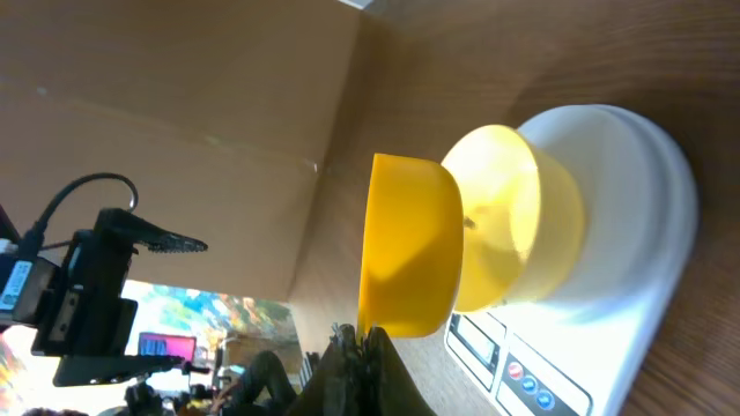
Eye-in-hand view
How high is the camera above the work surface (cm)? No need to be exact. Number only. 23
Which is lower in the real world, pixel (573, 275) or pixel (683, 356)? pixel (683, 356)
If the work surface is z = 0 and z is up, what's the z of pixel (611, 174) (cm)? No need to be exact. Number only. 4
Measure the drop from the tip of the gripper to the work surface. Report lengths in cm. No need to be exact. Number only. 19
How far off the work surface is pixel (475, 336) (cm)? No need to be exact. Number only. 2
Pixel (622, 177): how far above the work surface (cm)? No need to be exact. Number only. 4
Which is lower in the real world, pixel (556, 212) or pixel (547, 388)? pixel (547, 388)
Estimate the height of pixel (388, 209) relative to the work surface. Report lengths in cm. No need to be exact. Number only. 19
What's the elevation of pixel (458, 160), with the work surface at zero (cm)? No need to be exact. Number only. 8
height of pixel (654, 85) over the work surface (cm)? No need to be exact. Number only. 0
